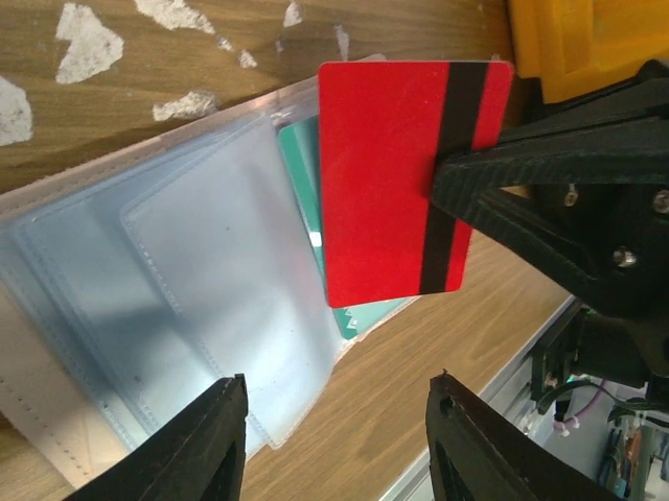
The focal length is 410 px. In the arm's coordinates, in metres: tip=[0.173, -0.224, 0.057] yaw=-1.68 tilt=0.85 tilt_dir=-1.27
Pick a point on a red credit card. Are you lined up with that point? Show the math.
Red credit card: at (398, 115)
Spot straight below the gripper: (227, 352)
Gap right in the image ≈ 0.039 m
Gap up in the image ≈ 0.071 m
Image right, in the arm's axes = (cos(yaw), sin(yaw)) = (cos(-1.68), sin(-1.68)) = (-0.109, -0.994)
Image up, in the arm's axes = (-sin(yaw), cos(yaw)) = (0.994, -0.109)
Move = gap right × image right + gap up × image up = 0.039 × (-0.109, -0.994) + 0.071 × (0.994, -0.109) = (0.066, -0.047) m
Goal = tip + move = (0.173, -0.224) + (0.066, -0.047) = (0.239, -0.271) m
Distance to move = √(0.066² + (-0.047)²) = 0.081 m
Lined up (within 0.02 m)? 0.081 ≥ 0.02, so no
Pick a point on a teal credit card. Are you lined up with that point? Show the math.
Teal credit card: at (298, 140)
Spot straight below the gripper: (227, 352)
Gap right in the image ≈ 0.023 m
Gap up in the image ≈ 0.065 m
Image right, in the arm's axes = (cos(yaw), sin(yaw)) = (cos(-1.68), sin(-1.68)) = (-0.109, -0.994)
Image up, in the arm's axes = (-sin(yaw), cos(yaw)) = (0.994, -0.109)
Move = gap right × image right + gap up × image up = 0.023 × (-0.109, -0.994) + 0.065 × (0.994, -0.109) = (0.062, -0.030) m
Goal = tip + move = (0.173, -0.224) + (0.062, -0.030) = (0.235, -0.254) m
Distance to move = √(0.062² + (-0.030)²) = 0.069 m
Lined up (within 0.02 m)? 0.069 ≥ 0.02, so no
